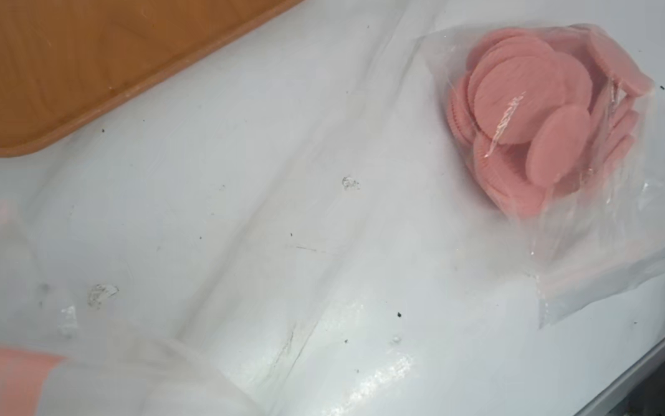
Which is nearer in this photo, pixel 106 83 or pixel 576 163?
pixel 106 83

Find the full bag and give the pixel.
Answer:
(614, 260)

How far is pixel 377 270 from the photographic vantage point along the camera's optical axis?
0.772 ft

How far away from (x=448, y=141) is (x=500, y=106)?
3.4 cm

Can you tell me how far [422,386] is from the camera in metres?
0.234

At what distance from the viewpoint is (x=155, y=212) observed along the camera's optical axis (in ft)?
0.638

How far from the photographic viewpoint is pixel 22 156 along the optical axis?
0.175 meters

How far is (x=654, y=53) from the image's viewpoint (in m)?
0.356

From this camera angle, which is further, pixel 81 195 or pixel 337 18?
pixel 337 18

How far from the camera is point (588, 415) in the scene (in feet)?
0.899

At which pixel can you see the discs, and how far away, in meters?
(524, 107), 0.241 meters

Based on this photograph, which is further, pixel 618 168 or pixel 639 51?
pixel 639 51

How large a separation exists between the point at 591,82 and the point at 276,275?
0.635ft

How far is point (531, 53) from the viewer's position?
0.795 ft

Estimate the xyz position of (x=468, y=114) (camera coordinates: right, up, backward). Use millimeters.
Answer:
(75, 49, -254)

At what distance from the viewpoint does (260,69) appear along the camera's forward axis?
228mm

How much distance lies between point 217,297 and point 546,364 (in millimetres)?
202

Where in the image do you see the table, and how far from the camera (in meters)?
(181, 222), 0.198 meters

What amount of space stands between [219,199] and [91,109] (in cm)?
7.2

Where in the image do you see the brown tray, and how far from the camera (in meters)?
[50, 54], 0.186 meters

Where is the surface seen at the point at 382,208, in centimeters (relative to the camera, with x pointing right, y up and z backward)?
(2.7, 0.0, -24.3)
